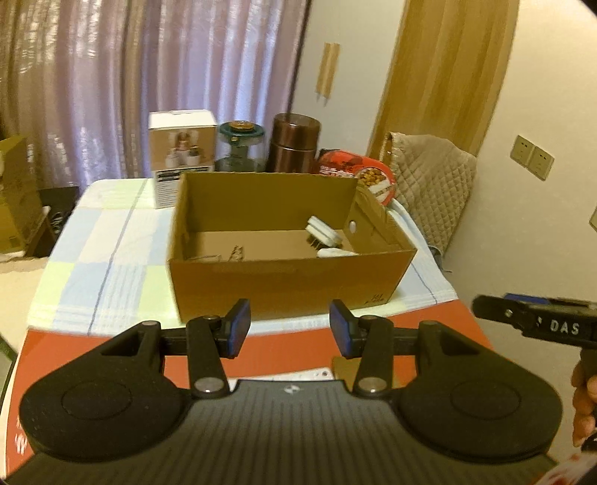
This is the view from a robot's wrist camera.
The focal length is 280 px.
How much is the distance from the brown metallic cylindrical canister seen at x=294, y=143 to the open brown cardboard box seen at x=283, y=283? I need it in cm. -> 34.0 centimeters.
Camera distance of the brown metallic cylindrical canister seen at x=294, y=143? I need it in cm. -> 56.4 centimeters.
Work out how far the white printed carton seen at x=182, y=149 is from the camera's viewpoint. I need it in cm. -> 48.7 centimeters.
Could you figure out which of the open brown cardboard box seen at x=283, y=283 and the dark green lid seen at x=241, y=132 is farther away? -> The dark green lid.
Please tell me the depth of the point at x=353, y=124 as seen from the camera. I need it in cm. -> 80.6 centimeters.
